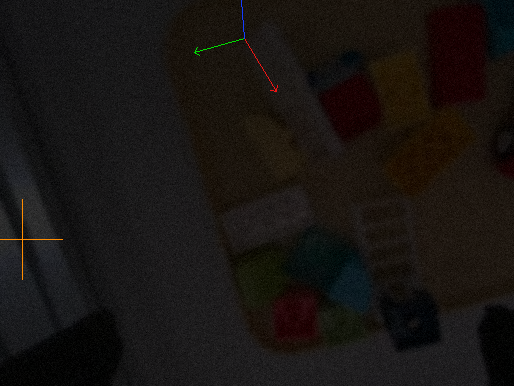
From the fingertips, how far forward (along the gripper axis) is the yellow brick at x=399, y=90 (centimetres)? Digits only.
18.8
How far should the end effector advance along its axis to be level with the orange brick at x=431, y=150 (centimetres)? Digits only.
18.3
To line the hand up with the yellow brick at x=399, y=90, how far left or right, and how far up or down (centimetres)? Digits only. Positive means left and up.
-6.7, +2.2
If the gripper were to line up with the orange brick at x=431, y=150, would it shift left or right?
right
